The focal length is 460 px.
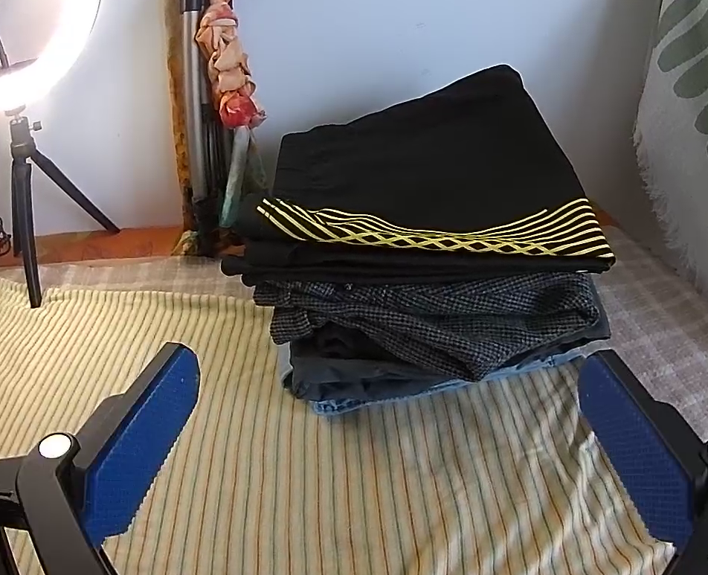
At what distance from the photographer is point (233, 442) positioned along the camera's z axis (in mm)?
315

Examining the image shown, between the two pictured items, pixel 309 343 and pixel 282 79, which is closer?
pixel 309 343

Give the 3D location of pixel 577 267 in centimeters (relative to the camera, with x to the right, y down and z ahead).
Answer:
(13.8, -1.0, 25.9)

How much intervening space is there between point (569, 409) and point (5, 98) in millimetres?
598

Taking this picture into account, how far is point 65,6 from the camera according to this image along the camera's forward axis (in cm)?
30.5

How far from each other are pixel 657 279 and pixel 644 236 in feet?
0.399

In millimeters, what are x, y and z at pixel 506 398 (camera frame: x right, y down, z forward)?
(118, 89, 340)

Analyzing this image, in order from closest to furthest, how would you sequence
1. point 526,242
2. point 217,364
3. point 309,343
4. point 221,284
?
point 526,242
point 309,343
point 217,364
point 221,284

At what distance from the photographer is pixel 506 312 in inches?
11.10

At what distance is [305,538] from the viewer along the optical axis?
26.0 cm

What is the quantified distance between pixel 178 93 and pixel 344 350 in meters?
0.332

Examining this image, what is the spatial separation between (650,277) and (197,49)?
55.1 centimetres

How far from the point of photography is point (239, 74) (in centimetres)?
38.8

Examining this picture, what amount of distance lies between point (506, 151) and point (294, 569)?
13.06 inches

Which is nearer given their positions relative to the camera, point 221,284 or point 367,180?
point 367,180

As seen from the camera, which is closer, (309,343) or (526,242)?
(526,242)

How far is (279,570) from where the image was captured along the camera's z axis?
0.794ft

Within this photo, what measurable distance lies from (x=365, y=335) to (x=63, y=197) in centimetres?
45.7

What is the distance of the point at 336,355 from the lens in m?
0.305

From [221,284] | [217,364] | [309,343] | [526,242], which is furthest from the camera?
[221,284]

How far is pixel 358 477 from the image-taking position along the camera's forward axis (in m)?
0.294

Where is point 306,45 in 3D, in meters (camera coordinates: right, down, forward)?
(-0.054, -0.255, 0.436)

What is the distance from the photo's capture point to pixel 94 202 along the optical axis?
50.9 centimetres
